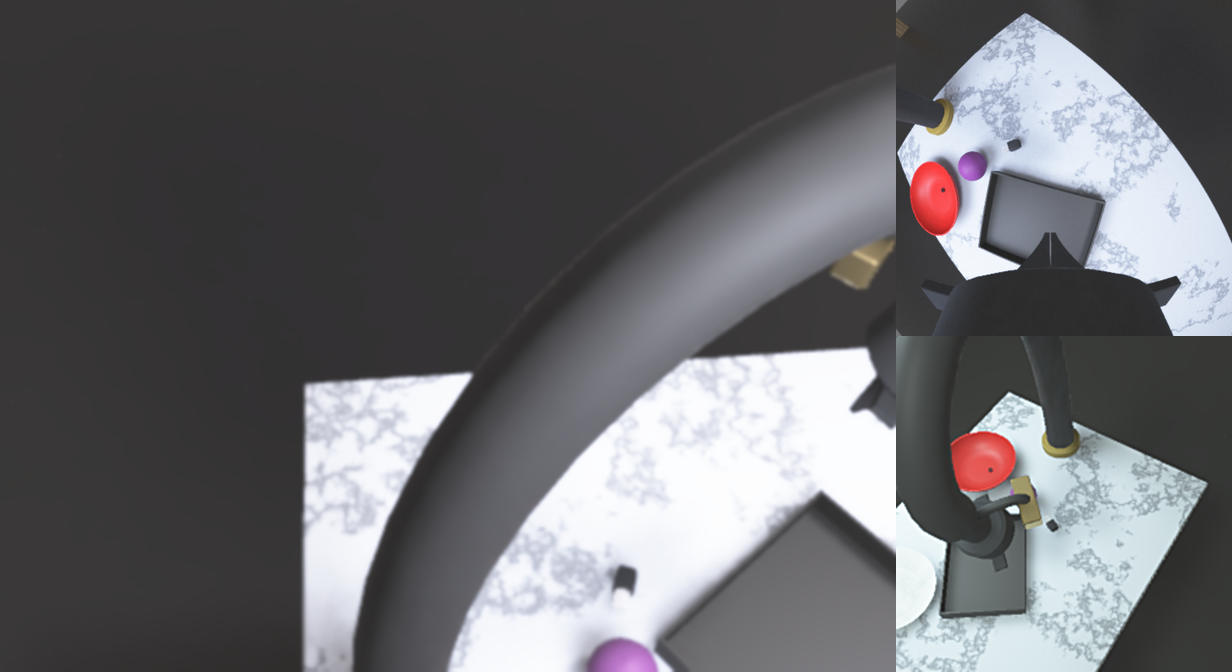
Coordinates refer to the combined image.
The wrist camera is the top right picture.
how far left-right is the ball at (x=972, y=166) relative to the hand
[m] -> left: 0.13 m
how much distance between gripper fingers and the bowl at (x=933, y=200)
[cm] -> 39 cm
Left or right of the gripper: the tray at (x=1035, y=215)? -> left
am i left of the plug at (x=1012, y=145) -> no
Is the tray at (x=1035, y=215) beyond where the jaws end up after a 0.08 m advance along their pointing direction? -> yes
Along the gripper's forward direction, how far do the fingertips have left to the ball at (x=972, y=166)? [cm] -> 20 cm
